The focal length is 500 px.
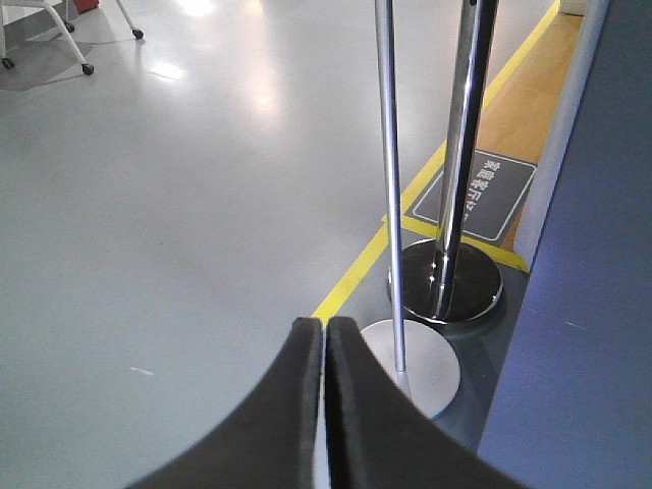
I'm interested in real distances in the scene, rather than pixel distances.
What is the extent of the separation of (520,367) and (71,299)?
127.8 centimetres

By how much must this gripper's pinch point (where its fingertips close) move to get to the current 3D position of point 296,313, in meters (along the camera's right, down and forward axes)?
(-0.087, 0.195, 1.201)

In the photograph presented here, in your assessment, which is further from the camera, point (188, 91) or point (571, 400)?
point (188, 91)

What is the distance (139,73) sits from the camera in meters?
2.66

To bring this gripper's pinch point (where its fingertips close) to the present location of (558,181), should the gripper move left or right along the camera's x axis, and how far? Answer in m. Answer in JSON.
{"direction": "right", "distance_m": 0.227}

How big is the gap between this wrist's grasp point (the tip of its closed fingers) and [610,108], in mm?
415

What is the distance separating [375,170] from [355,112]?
42.9 cm

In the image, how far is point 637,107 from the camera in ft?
1.38

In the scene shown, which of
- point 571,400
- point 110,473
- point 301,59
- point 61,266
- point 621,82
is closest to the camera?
point 621,82

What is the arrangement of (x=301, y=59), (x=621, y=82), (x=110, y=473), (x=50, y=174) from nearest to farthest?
(x=621, y=82) < (x=110, y=473) < (x=50, y=174) < (x=301, y=59)

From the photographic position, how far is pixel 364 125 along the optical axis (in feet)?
6.50

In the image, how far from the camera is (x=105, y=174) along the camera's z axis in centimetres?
196.6

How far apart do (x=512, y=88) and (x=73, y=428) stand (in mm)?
1999

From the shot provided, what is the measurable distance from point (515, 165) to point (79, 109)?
1999mm

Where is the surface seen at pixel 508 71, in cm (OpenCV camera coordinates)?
(80.1, -70.2, 227.3)

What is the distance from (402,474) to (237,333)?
128.6cm

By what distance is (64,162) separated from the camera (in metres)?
2.07

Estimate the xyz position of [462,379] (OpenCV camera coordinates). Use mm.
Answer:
(293, 338, 1124)

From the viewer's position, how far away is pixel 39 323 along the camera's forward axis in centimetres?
141.8

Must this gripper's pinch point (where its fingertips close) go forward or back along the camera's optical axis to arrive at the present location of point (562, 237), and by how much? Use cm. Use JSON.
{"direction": "forward", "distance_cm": 41.5}

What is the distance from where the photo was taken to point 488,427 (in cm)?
84.6

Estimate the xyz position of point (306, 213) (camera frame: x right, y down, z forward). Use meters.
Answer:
(-0.077, -0.047, 1.626)

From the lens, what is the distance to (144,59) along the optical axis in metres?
2.79

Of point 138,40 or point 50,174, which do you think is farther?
point 138,40

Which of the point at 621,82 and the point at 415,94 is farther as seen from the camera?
the point at 415,94

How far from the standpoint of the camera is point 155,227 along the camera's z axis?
1.68 metres

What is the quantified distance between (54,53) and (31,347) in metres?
2.34
